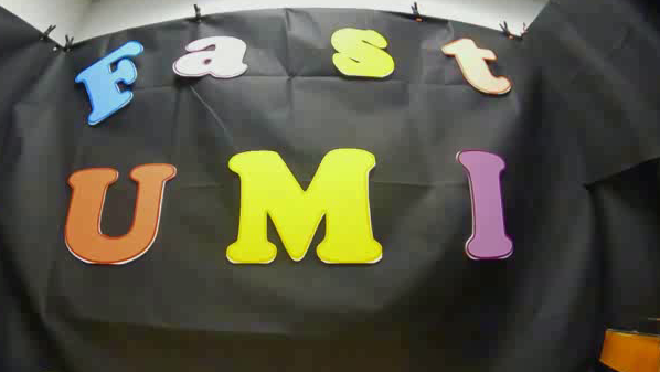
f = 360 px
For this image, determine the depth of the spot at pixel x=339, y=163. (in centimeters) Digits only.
83.5
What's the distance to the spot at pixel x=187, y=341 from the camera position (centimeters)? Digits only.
61.0
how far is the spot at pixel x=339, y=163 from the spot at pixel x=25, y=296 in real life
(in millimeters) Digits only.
840
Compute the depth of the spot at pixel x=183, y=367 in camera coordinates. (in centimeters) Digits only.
58.6
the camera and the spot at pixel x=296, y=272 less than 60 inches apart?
Yes.
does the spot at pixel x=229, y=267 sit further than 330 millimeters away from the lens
Yes.
